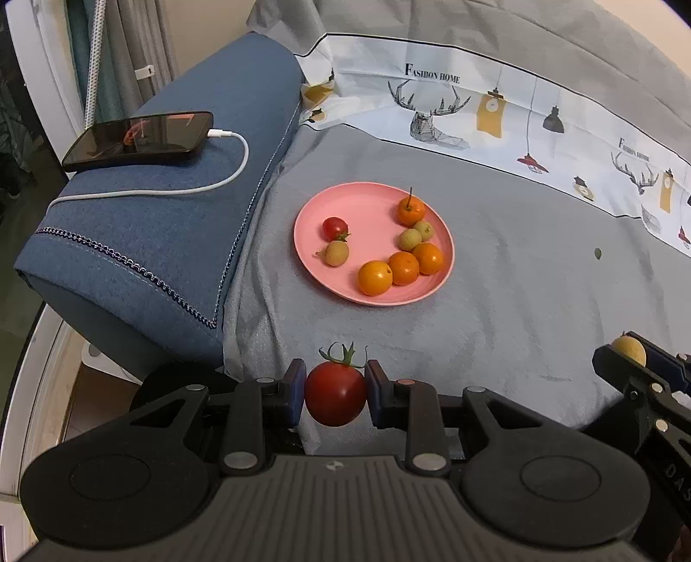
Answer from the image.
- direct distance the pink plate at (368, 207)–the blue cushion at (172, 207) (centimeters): 27
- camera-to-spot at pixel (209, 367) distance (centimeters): 29
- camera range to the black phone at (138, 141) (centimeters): 24
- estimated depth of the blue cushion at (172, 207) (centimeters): 24
